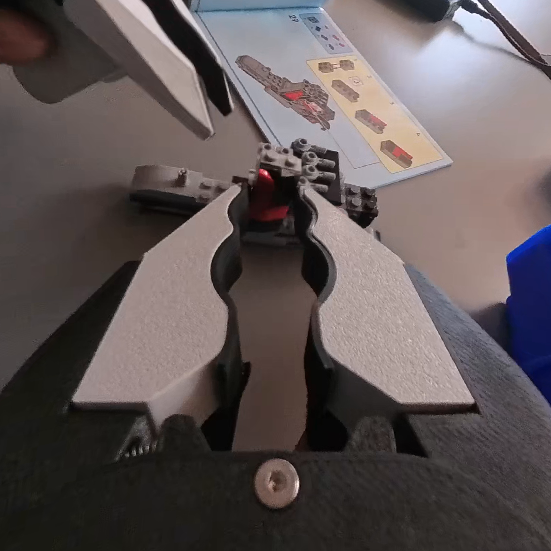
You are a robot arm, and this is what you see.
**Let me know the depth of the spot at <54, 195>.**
The distance between the lens and the spot at <54, 195> is 0.184 m.

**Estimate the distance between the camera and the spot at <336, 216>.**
From the lens, the spot at <336, 216> is about 0.113 m away.

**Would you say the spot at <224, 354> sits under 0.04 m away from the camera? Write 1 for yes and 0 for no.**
0

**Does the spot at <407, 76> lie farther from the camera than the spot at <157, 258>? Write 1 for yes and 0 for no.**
1

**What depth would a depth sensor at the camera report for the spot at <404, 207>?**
The depth of the spot at <404, 207> is 0.234 m.

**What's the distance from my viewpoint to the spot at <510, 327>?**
The spot at <510, 327> is at a depth of 0.212 m.

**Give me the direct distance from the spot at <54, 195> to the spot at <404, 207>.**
The real-world distance between the spot at <54, 195> and the spot at <404, 207> is approximately 0.198 m.

